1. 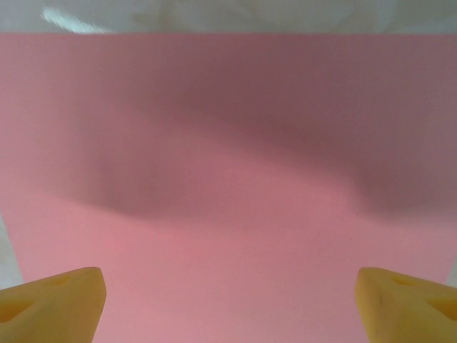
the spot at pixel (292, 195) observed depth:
10.5 cm
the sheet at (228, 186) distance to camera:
10.3 cm
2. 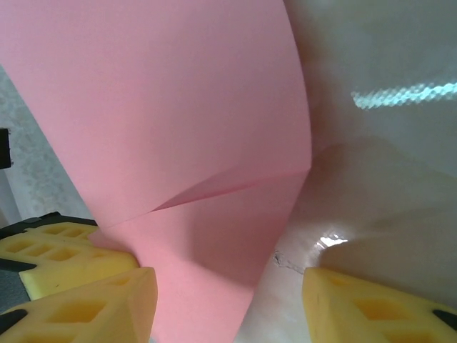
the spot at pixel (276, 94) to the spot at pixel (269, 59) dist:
1.0 cm
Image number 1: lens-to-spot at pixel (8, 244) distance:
11.6 cm
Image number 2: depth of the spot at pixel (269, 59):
8.3 cm
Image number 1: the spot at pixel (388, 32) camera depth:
8.3 cm
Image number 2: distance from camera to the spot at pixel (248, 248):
10.7 cm
